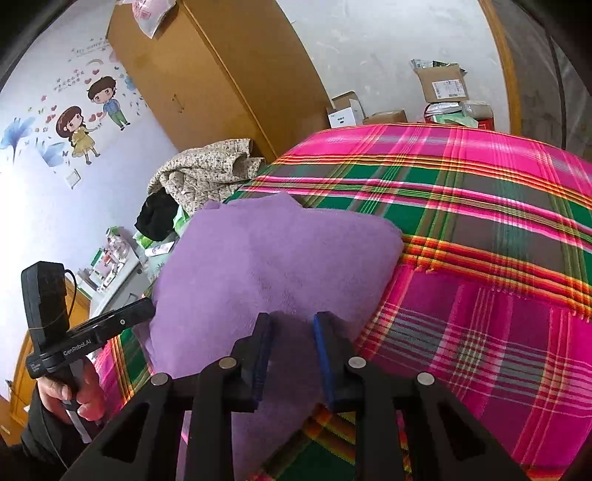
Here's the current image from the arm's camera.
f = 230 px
Is the surface at (319, 288) in front of the surface at (222, 285), as seen from the camera? Yes or no?
yes
Is the surface at (277, 99) in front of the surface at (310, 193), as seen from the camera? Yes or no?
no
Is the surface at (167, 195) in front of the surface at (125, 321), as seen from the camera? Yes or no?
no
